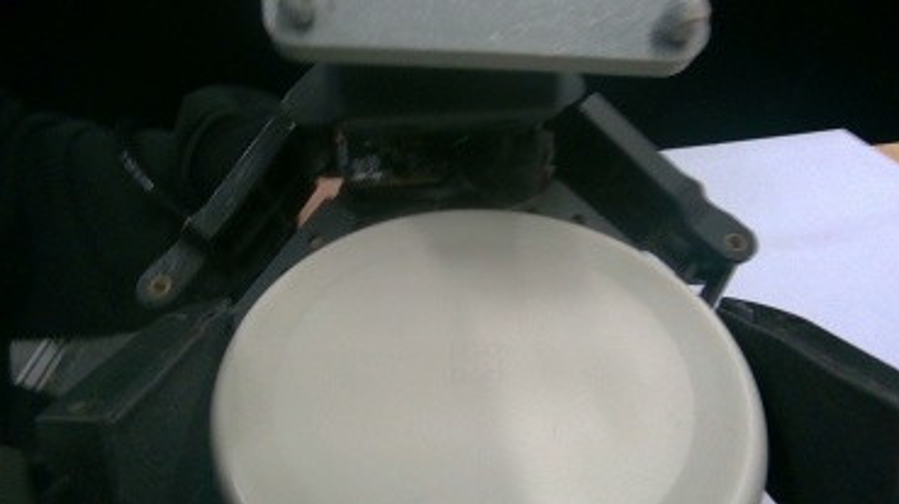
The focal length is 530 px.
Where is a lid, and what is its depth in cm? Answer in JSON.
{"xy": [490, 427], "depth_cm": 6.9}
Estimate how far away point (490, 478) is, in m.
0.064
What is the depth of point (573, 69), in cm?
7.6
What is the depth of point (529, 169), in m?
0.118
